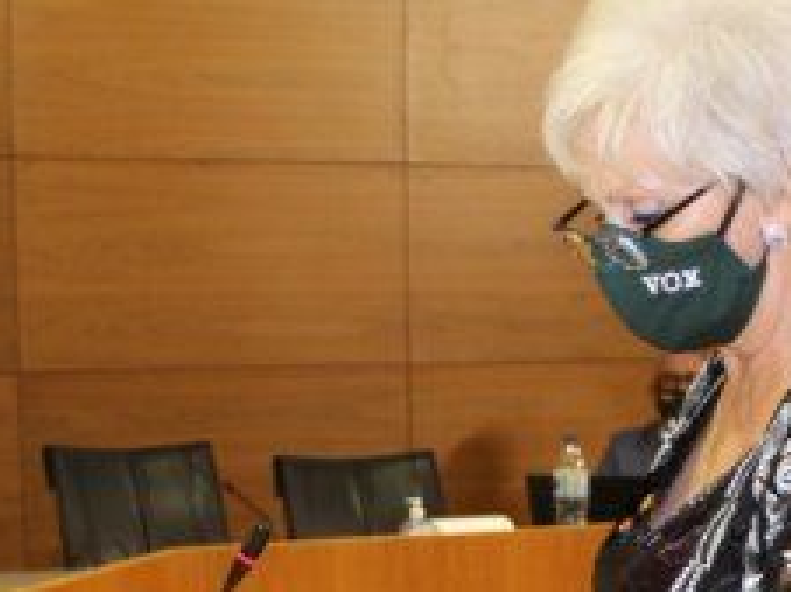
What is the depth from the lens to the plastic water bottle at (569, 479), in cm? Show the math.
Opposite edges: (571, 435), (571, 525)
Real span parallel to the image plane ≈ 25.0 cm
Span in the image = 525 − 435 = 90 px
Focal length ≈ 2330 px
Distance = focal length × real span ÷ span in the image = 2330 × 25.0 ÷ 90 = 647.2 cm
